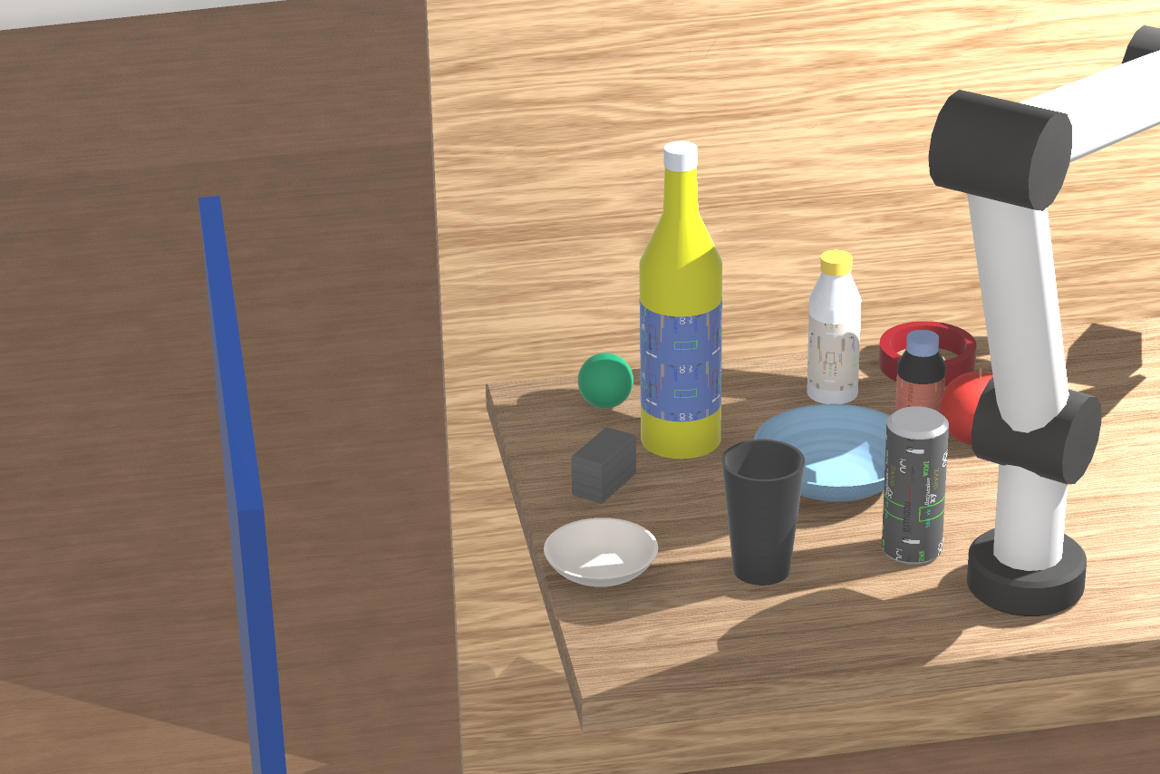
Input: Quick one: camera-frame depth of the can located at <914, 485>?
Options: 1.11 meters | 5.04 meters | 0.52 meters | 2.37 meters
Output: 2.37 meters
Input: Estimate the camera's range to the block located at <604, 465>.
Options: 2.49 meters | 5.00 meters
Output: 2.49 meters
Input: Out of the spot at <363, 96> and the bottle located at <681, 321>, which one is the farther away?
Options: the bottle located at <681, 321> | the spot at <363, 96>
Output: the spot at <363, 96>
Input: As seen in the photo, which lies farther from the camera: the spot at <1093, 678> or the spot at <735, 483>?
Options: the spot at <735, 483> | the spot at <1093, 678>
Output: the spot at <1093, 678>
